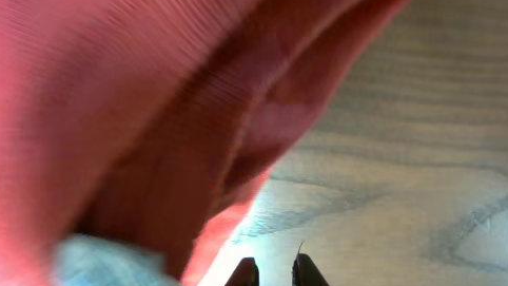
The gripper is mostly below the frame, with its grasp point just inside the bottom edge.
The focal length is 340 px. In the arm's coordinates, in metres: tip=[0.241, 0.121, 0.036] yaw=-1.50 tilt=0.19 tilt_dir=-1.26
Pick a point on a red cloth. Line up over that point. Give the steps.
Red cloth: at (136, 80)
Spot straight below the gripper: (252, 201)
Gap right in the picture ≈ -0.038 m
Gap up in the picture ≈ 0.050 m
Picture right, in the arm's axes = (cos(yaw), sin(yaw)) = (cos(-1.50), sin(-1.50)) = (0.071, -0.997)
Picture up, in the arm's axes = (-sin(yaw), cos(yaw)) = (0.997, 0.071)
Move = gap right × picture right + gap up × picture up = -0.038 × (0.071, -0.997) + 0.050 × (0.997, 0.071) = (0.047, 0.041) m
New position = tip + move = (0.241, 0.121) + (0.047, 0.041) = (0.288, 0.162) m
Distance to move = √(0.047² + 0.041²) = 0.062 m
Lined up before the move (within 0.02 m)? 0.062 ≥ 0.02, so no
